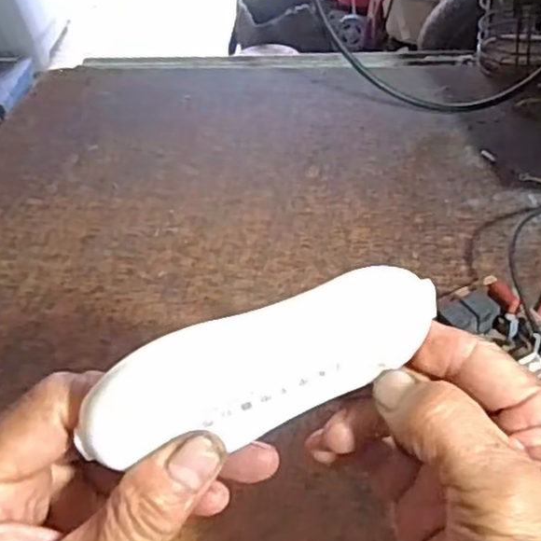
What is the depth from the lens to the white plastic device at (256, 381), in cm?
23.2
